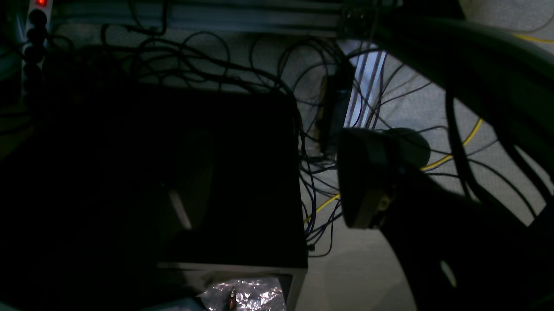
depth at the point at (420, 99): 67.2 cm
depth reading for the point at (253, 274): 26.4 cm
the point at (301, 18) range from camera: 52.7 cm
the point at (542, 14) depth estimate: 61.3 cm
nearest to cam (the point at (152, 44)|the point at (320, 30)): the point at (320, 30)
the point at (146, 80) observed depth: 67.0 cm
